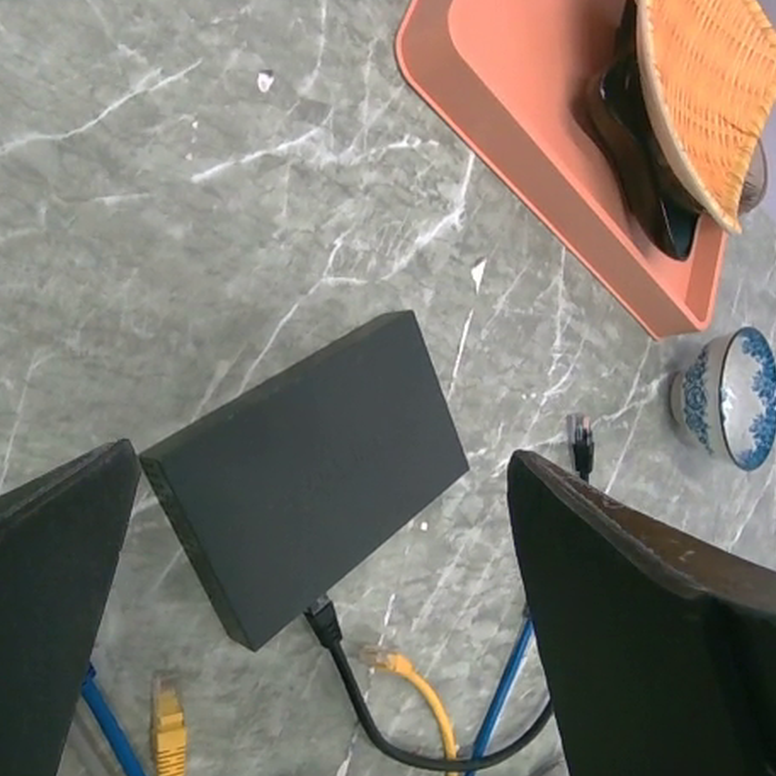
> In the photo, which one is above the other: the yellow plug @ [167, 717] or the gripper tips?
The gripper tips appear above the yellow plug @ [167, 717] in the photo.
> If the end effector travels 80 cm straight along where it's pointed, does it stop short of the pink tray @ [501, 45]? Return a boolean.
False
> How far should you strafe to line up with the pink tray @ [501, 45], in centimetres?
Around 10.0 cm to the right.
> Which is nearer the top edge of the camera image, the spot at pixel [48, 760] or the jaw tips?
The jaw tips are nearer the top of the camera image than the spot at pixel [48, 760].
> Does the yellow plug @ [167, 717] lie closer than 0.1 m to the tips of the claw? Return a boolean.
False
